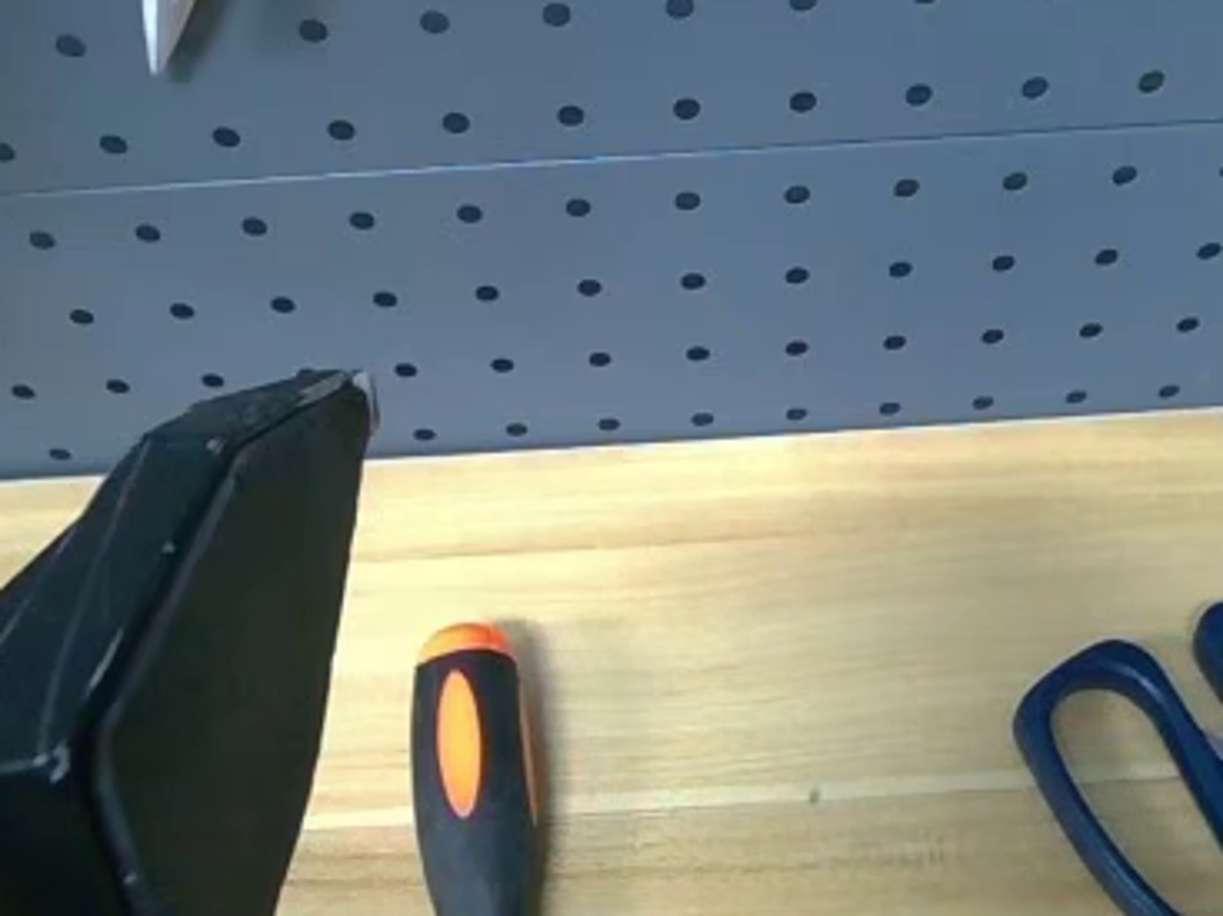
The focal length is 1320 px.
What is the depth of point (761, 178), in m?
0.29
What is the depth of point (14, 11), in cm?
24.9
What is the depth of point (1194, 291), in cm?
31.3
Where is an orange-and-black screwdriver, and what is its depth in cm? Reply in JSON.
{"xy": [478, 794], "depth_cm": 25.4}
